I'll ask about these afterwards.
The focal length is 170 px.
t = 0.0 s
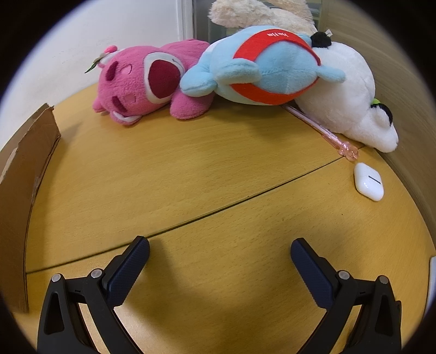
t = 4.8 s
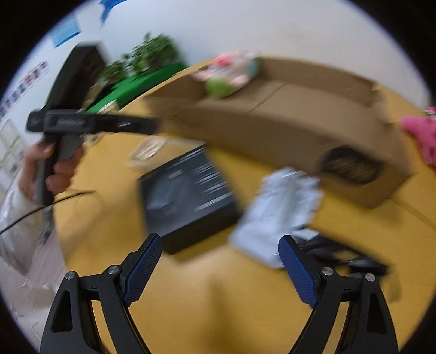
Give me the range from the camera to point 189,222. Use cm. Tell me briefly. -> Roughly 15.8 cm.
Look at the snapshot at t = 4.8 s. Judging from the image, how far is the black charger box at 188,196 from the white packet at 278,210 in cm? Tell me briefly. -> Roughly 9.5 cm in a straight line.
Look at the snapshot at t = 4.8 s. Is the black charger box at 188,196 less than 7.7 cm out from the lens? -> nope
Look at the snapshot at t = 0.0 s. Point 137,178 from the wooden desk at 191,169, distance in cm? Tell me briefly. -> roughly 5.5 cm
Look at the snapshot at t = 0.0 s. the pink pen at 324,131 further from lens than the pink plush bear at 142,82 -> yep
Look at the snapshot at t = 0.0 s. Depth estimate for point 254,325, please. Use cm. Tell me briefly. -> 8.0 cm from the camera.
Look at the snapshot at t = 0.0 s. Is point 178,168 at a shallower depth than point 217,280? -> nope
